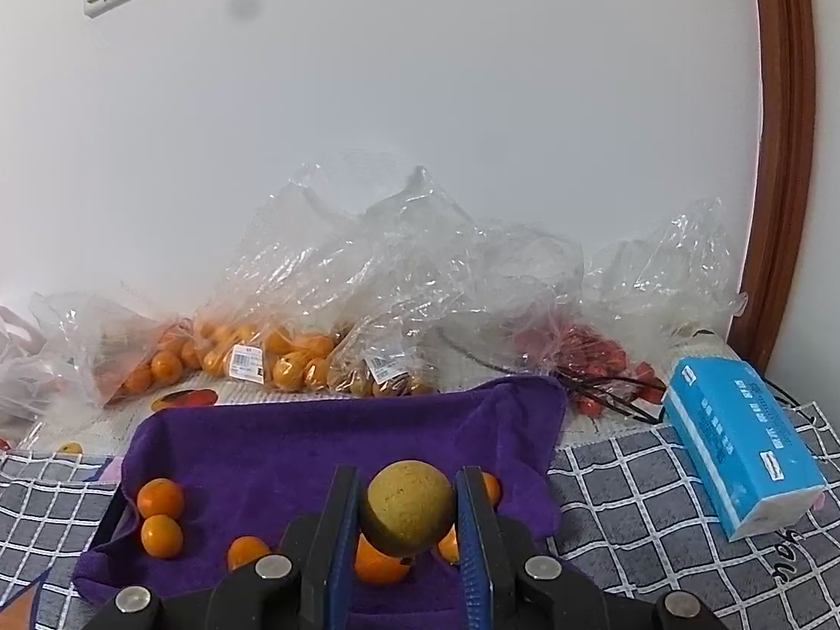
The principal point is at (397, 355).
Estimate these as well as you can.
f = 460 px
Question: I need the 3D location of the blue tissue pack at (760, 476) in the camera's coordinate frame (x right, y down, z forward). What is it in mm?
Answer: [246, 80, 248]

